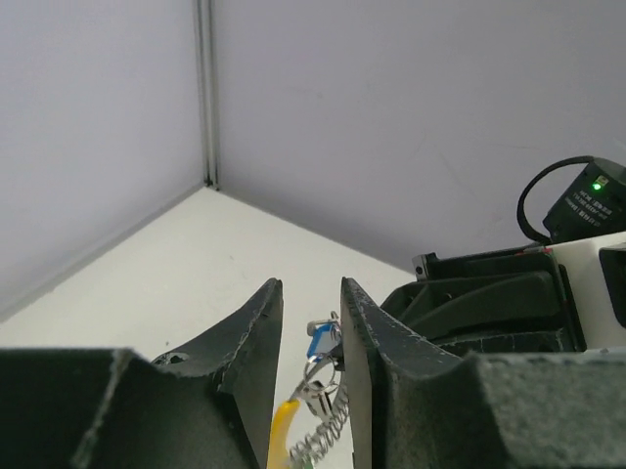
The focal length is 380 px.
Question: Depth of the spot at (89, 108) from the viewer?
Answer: 0.618 m

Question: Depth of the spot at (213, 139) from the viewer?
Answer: 0.908 m

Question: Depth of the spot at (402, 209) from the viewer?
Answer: 0.783 m

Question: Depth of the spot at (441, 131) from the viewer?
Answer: 0.660 m

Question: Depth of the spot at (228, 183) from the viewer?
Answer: 0.978 m

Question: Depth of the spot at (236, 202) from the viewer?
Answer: 0.900 m

